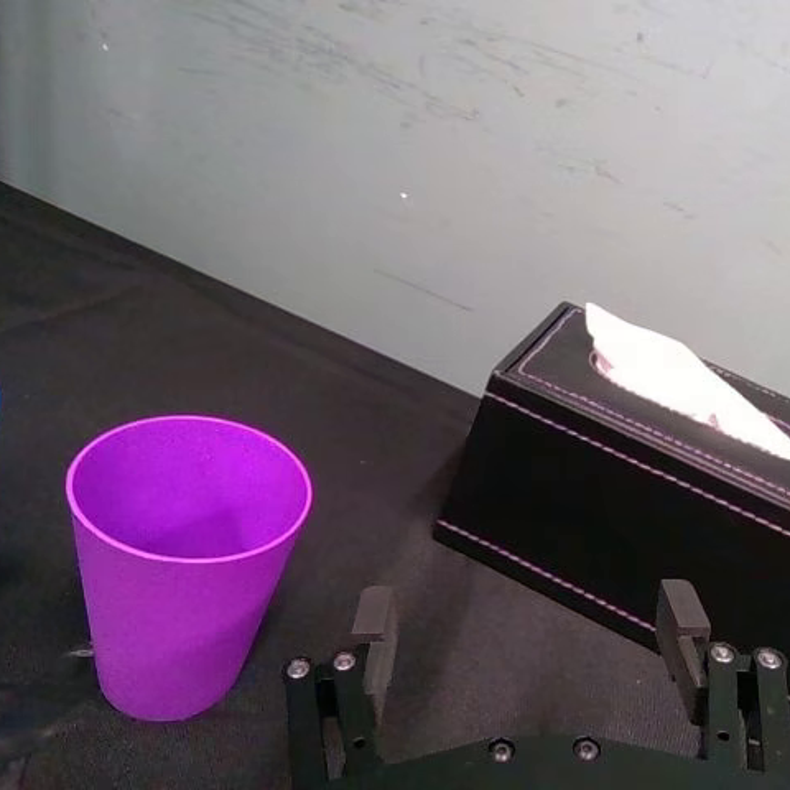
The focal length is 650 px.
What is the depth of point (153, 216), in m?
0.80
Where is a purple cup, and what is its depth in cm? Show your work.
Position in the image: (188, 506)
Opposite edges: (176, 417), (224, 694)
Span in pixels = sqrt((224 - 176)^2 + (694 - 417)^2) = 281 px
True span: about 9.1 cm
Depth = focal length * true span / span in pixels = 650 * 9.1 / 281 = 21.0 cm
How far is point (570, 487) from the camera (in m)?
0.28
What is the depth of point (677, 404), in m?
0.30
